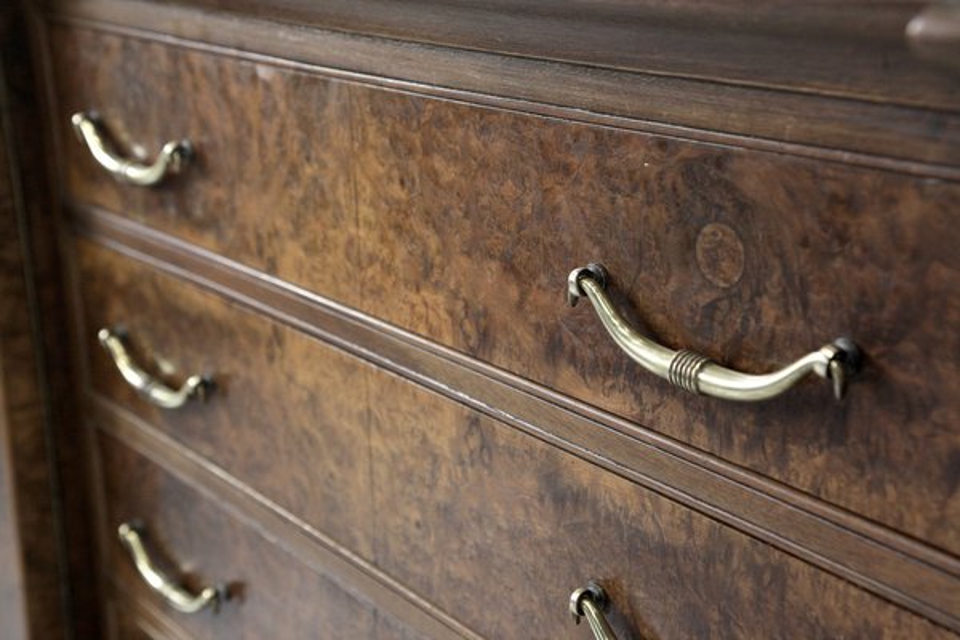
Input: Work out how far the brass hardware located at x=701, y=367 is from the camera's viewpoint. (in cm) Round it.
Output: 76 cm.
